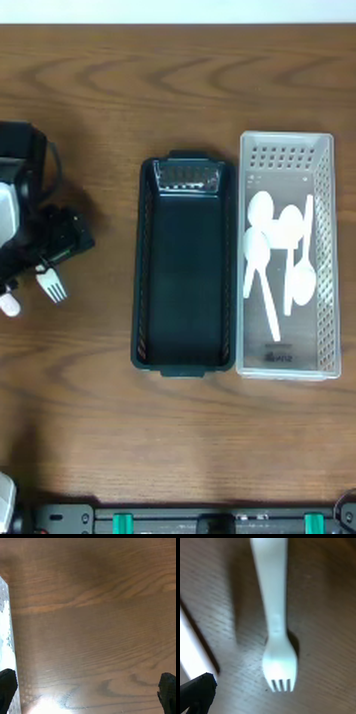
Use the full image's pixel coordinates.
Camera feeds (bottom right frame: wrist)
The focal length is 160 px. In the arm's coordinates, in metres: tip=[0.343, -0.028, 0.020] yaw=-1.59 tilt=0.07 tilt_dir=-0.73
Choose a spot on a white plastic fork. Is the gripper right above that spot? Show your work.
White plastic fork: pixel (276, 636)
Going straight down, the gripper lands at: (285, 658)
Gap right in the image ≈ -0.005 m
Gap up in the image ≈ 0.017 m
Image right, in the arm's axes = (cos(yaw), sin(yaw)) = (cos(-1.59), sin(-1.59)) = (-0.019, -1.000)
Image up, in the arm's axes = (-sin(yaw), cos(yaw)) = (1.000, -0.019)
Move = gap right × image right + gap up × image up = -0.005 × (-0.019, -1.000) + 0.017 × (1.000, -0.019) = (0.017, 0.005) m
New position = tip + move = (0.343, -0.028) + (0.017, 0.005) = (0.360, -0.023) m
Distance to move = √(0.017² + 0.005²) = 0.018 m
Lined up (within 0.02 m)? 0.018 < 0.02, so yes
